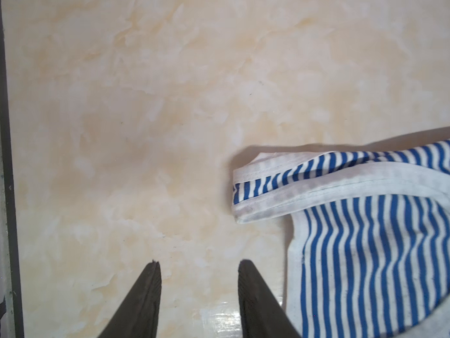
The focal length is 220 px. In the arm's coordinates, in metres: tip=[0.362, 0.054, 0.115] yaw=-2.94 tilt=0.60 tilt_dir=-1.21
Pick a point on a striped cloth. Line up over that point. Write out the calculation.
Striped cloth: pixel (383, 251)
Where the gripper would land: (208, 229)
Error right in the picture ≈ 0.144 m
Error up in the picture ≈ -0.015 m
Picture right, in the arm's axes = (cos(yaw), sin(yaw)) = (cos(-2.94), sin(-2.94)) = (-0.980, -0.200)
Picture up, in the arm's axes = (-sin(yaw), cos(yaw)) = (0.200, -0.980)
Move = error right × picture right + error up × picture up = 0.144 × (-0.980, -0.200) + (-0.015) × (0.200, -0.980) = (-0.144, -0.014) m
Goal = tip + move = (0.362, 0.054) + (-0.144, -0.014) = (0.218, 0.040) m
Length of the move = √((-0.144)² + (-0.014)²) = 0.145 m
Lined up to begin with (within 0.02 m)? 0.145 ≥ 0.02, so no
